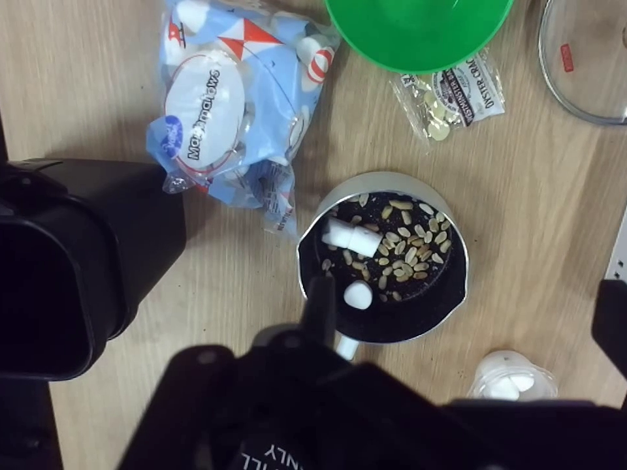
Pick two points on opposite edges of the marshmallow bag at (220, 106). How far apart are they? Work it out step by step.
Actual size ≈ 12.3 cm
Opposite edges: (165, 94), (307, 126)
Size in the image = √((307 - 165)² + (126 - 94)²) = 146 px
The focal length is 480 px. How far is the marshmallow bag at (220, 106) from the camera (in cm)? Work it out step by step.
Depth = focal length × actual size / size in the image = 480 × 12.3 / 146 = 40.4 cm
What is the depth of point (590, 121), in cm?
46.5
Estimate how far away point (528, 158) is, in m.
0.492
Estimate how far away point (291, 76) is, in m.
0.414
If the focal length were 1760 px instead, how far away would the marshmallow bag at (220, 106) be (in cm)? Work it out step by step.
Depth = focal length × actual size / size in the image = 1760 × 12.3 / 146 = 148.3 cm
